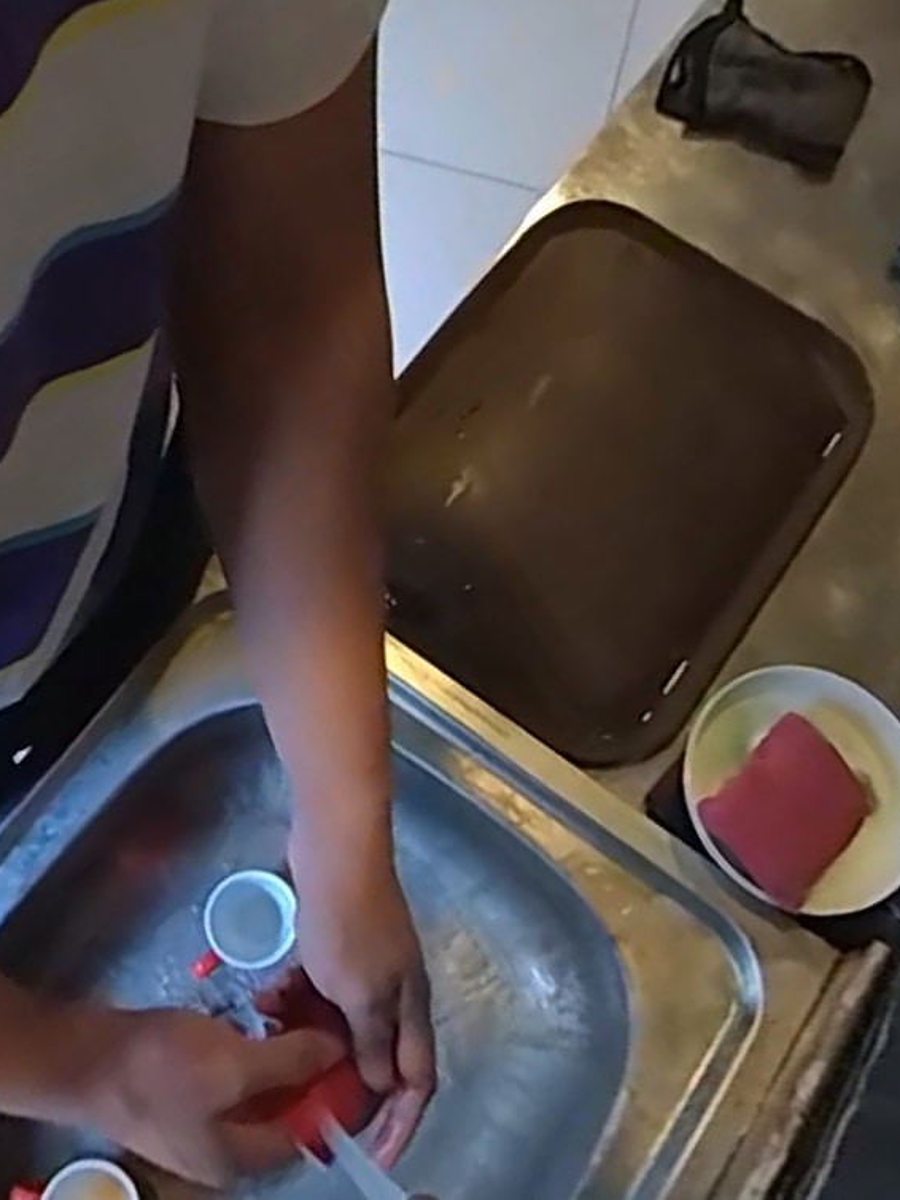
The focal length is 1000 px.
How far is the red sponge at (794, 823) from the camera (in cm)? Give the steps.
Opposite edges: (838, 751), (730, 863)
Actual size ≈ 9.2 cm
Size in the image = √((838 − 730)² + (863 − 751)²) = 156 px
Distance = focal length × actual size / size in the image = 1000 × 9.2 / 156 = 59.0 cm
